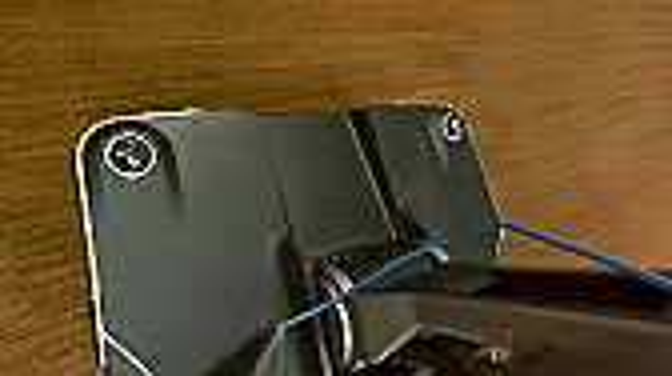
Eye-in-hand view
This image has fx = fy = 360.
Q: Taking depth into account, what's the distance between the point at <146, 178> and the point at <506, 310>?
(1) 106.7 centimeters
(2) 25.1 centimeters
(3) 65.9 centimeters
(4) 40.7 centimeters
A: (4) 40.7 centimeters
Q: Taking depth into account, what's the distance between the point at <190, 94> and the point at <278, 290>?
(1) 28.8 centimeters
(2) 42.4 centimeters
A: (2) 42.4 centimeters
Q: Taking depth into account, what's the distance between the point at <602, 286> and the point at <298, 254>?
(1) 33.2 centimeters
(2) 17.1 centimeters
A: (1) 33.2 centimeters
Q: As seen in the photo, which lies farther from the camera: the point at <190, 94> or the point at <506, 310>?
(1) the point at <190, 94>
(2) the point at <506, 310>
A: (1) the point at <190, 94>
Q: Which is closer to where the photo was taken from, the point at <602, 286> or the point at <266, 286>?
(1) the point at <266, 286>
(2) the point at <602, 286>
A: (2) the point at <602, 286>
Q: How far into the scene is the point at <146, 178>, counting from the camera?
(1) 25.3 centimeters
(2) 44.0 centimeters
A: (2) 44.0 centimeters
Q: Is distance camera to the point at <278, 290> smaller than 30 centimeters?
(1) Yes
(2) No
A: (2) No
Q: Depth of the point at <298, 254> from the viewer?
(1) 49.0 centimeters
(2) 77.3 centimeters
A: (1) 49.0 centimeters
